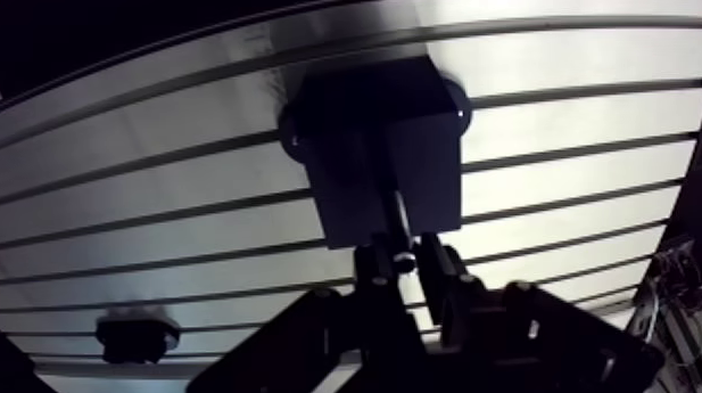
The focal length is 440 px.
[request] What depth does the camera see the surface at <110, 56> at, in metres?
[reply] 0.231 m
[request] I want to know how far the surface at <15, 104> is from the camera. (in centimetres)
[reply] 23.7 cm
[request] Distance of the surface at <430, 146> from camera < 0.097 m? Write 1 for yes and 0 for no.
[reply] 0
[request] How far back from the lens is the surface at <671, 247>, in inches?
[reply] 68.8 in
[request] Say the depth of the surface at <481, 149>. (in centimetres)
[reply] 28.7 cm
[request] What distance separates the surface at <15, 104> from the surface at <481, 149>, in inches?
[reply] 13.0 in
